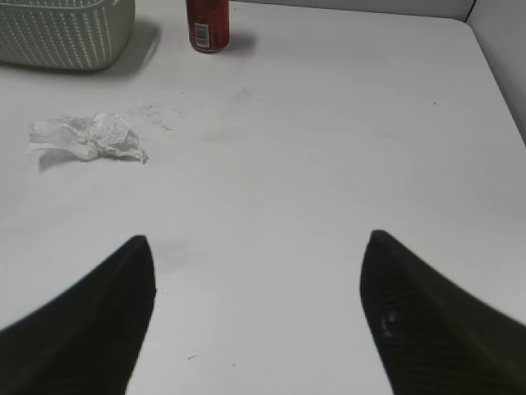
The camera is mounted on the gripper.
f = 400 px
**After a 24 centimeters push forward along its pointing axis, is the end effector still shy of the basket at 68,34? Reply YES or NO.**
YES

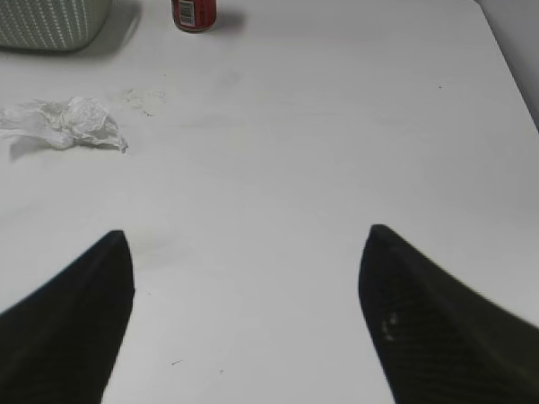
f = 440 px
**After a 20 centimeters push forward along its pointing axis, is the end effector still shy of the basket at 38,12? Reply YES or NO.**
YES

